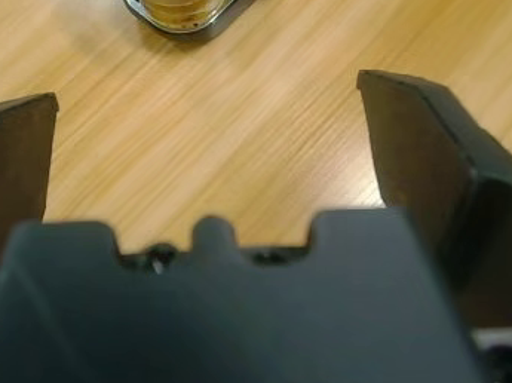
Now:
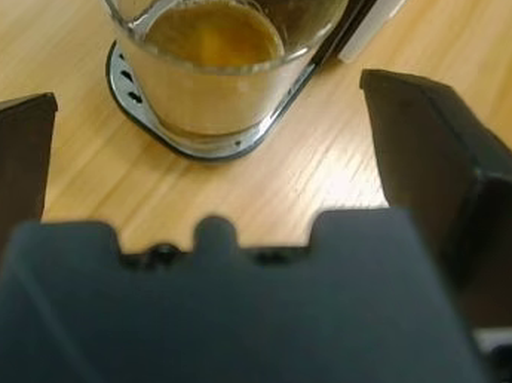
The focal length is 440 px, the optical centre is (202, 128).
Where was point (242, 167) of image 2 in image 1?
[205, 51]
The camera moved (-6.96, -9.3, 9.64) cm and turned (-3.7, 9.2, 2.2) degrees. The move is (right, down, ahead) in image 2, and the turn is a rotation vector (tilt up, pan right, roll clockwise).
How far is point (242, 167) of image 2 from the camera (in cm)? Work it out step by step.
Match in image 1: (205, 51)
Lens distortion: small
With the camera's turn undone = (205, 51) rotated by (3.7, -9.2, -2.2) degrees = (130, 21)
Shift in y = 21 - 167 = -146 px
Pixels from centre = 21 - 128 = -107 px
Depth = (focal length * move down - pixels from centre * move ahead) / shift = (440 * (-9.3) - (-107) * 9.64) / (-146) = (-4092 - (-1031.48)) / (-146) = -3060.52 / (-146) = 21.0 cm
